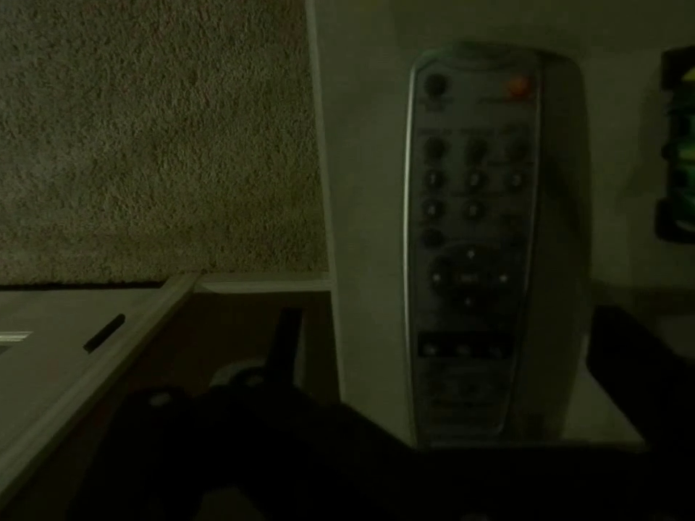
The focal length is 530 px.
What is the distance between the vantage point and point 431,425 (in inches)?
8.50

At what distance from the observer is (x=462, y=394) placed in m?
0.209

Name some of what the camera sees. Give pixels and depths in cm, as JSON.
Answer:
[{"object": "grey remote control", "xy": [473, 239], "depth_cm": 19.2}]

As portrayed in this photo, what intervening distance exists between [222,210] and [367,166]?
0.787 metres

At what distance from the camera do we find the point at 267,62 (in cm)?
88.0

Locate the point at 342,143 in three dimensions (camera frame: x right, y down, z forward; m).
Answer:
(-0.002, -0.044, 0.198)

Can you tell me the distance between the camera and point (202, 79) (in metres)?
0.892

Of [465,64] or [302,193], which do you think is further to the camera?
[302,193]

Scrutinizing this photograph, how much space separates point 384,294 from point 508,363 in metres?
0.055

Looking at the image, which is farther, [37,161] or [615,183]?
[37,161]

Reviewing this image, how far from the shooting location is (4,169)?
950mm

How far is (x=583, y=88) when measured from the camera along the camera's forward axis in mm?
186

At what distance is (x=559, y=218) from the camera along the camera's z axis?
203mm

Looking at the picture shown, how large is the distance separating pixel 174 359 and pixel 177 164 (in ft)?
1.255

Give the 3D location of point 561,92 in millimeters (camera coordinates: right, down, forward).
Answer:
(75, -59, 187)

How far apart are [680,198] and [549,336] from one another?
0.074 m

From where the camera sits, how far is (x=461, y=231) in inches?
7.56
